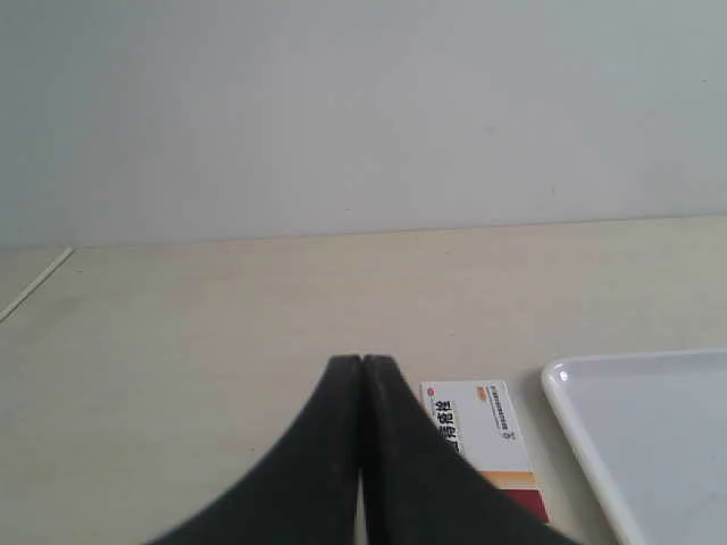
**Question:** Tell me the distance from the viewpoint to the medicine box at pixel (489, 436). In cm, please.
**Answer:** 38.3

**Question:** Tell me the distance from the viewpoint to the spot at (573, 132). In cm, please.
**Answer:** 62.6

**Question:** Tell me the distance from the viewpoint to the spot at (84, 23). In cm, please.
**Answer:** 56.3

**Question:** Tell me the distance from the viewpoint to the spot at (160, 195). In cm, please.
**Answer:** 66.5

